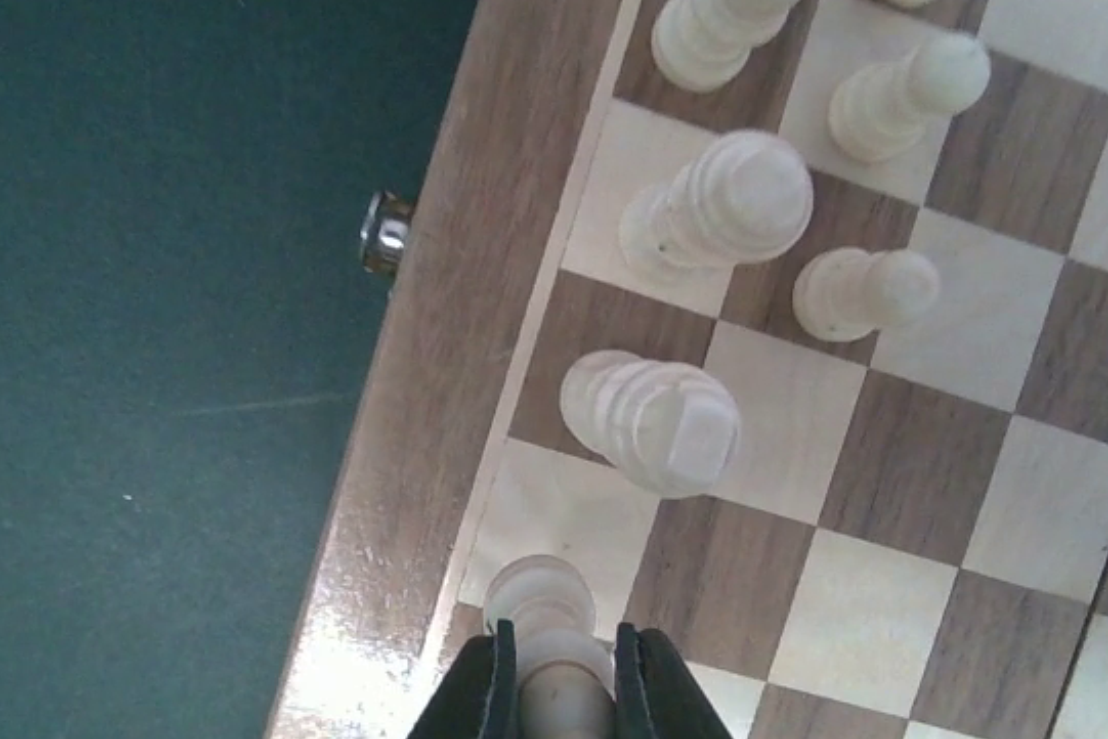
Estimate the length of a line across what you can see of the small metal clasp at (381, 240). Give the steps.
True size ≈ 1.4 cm
Edges: (372, 271), (396, 197)
Size in pixels = √((396 - 372)² + (271 - 197)²) = 78 px
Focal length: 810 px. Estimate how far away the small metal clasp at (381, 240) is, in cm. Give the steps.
Depth = focal length × true size / size in pixels = 810 × 1.4 / 78 = 14.5 cm
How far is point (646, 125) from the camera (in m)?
0.138
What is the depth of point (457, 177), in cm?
13.6
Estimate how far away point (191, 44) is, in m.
0.152
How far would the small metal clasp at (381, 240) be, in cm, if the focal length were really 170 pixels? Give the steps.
Depth = focal length × true size / size in pixels = 170 × 1.4 / 78 = 3.1 cm
